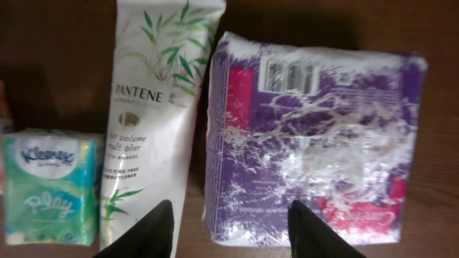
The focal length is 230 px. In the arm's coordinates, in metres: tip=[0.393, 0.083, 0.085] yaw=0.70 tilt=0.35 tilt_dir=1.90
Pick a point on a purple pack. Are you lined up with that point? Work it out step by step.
Purple pack: pixel (314, 106)
Where the gripper would land: (219, 183)
Gap right in the image ≈ 0.052 m
Gap up in the image ≈ 0.043 m
Image right, in the arm's axes = (cos(yaw), sin(yaw)) = (cos(0.70), sin(0.70)) = (0.765, 0.644)
Image up, in the arm's axes = (-sin(yaw), cos(yaw)) = (-0.644, 0.765)
Move = gap right × image right + gap up × image up = 0.052 × (0.765, 0.644) + 0.043 × (-0.644, 0.765) = (0.012, 0.066) m
Goal = tip + move = (0.393, 0.083) + (0.012, 0.066) = (0.405, 0.149) m
Distance to move = √(0.012² + 0.066²) = 0.067 m
Lined up (within 0.02 m)? 0.067 ≥ 0.02, so no
